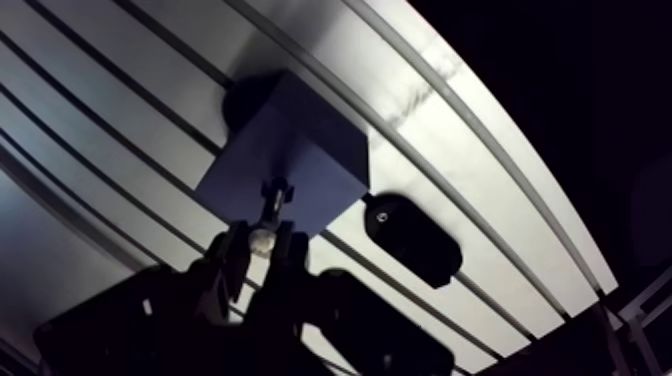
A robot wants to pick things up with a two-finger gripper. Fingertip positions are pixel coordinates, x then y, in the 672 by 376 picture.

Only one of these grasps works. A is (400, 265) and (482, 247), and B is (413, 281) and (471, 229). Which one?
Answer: B

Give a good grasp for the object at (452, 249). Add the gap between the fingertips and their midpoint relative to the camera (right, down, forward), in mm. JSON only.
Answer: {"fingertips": [[411, 280], [465, 222]], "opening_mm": 75, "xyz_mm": [89, 46, 314]}

